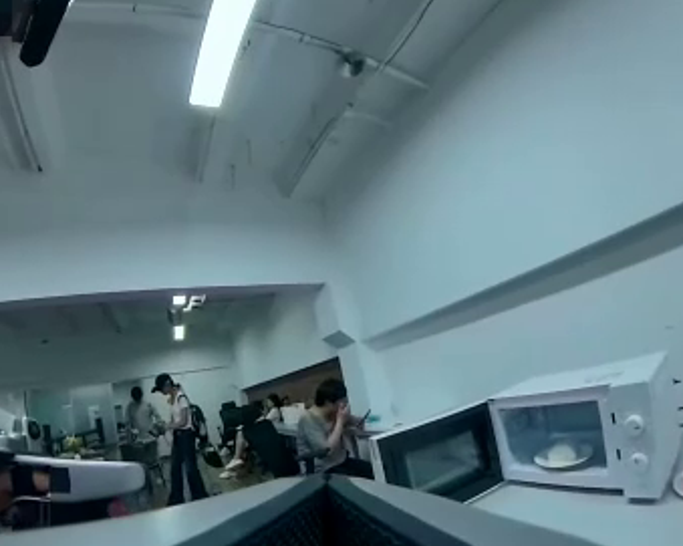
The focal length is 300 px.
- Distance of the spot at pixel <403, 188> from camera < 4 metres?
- yep
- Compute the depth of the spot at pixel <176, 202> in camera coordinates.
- approximately 2.59 metres
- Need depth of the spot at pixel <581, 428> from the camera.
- approximately 0.70 metres
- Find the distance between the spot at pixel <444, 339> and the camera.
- approximately 2.21 metres
